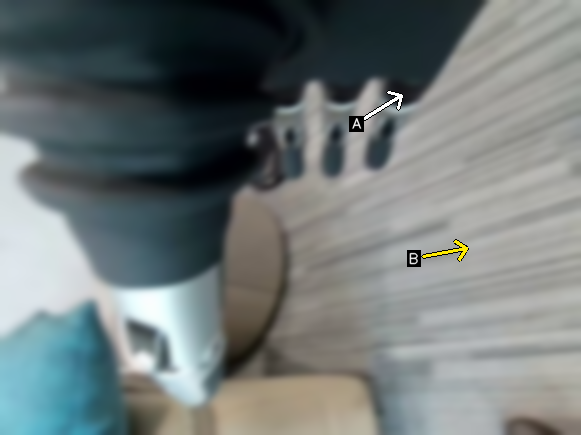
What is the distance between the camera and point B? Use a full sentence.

The camera sees point B at a depth of 591 millimetres.

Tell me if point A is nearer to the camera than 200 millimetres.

yes

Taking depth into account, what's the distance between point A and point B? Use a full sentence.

Measured point to point, point A and point B are 591 millimetres apart.

